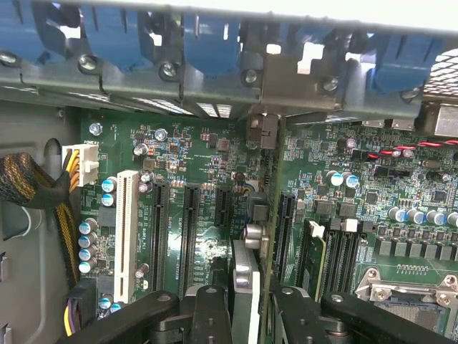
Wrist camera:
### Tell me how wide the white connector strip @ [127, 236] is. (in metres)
0.014 metres.

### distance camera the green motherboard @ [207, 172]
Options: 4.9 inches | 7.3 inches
7.3 inches

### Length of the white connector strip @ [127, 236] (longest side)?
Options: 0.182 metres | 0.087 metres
0.087 metres

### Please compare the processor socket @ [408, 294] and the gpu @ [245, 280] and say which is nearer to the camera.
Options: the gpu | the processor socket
the gpu

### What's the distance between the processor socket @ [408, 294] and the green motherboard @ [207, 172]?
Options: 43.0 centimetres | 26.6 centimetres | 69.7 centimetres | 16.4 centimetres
16.4 centimetres

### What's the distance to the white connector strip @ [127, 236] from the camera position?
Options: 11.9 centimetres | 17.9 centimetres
17.9 centimetres

